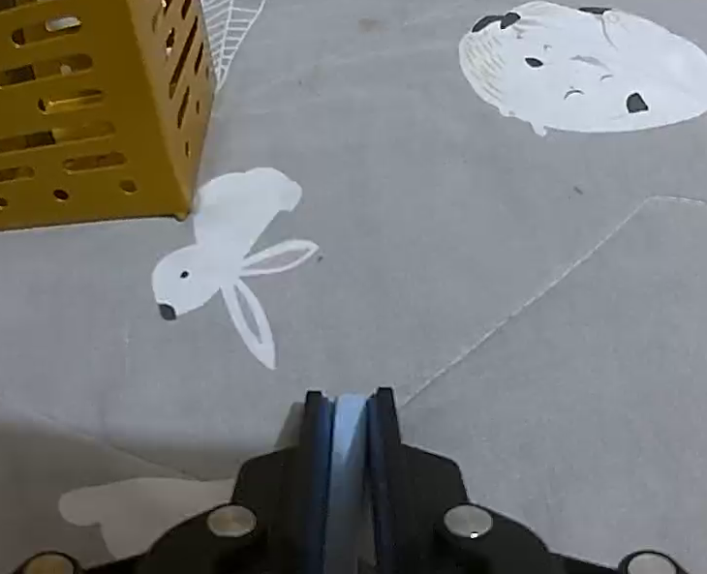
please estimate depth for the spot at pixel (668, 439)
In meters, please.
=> 0.117 m
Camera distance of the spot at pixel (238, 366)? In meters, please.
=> 0.135 m
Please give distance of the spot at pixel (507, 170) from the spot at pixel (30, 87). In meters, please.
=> 0.135 m
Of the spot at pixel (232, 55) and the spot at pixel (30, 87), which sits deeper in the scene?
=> The spot at pixel (232, 55)
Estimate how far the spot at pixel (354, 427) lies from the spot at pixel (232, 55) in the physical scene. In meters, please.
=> 0.157 m
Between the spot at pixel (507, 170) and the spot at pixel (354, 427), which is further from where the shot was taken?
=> The spot at pixel (507, 170)
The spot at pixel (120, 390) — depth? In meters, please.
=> 0.131 m
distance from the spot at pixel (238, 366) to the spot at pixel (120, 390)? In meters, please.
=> 0.029 m
